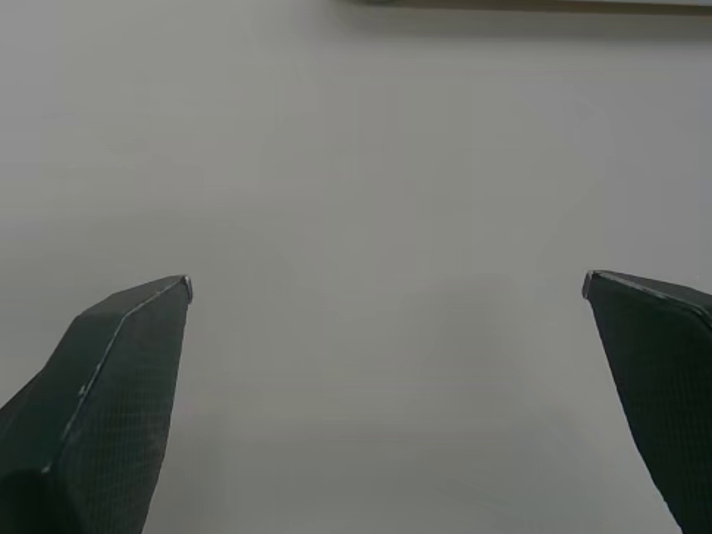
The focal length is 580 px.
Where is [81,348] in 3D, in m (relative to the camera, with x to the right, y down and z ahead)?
(-0.032, 0.010, 0.066)

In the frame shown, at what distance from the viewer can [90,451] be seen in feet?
0.20

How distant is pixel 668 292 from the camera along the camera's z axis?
0.279ft

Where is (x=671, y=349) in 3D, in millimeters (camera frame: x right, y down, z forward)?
(42, 11, 80)

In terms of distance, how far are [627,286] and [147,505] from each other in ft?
0.25

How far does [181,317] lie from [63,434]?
40mm

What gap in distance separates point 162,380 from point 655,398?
70 millimetres

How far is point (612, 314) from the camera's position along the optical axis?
0.318 ft

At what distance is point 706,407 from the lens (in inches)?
2.84

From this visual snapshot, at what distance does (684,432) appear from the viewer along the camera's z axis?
76 mm

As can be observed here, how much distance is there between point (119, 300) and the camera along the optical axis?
0.267 feet

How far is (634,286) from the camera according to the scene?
0.09 meters

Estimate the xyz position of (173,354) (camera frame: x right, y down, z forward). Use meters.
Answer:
(-0.029, 0.014, 0.090)

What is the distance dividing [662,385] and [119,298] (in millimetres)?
77

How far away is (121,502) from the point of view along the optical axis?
67 millimetres

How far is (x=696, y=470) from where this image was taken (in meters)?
0.07

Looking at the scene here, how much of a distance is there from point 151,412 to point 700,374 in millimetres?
71
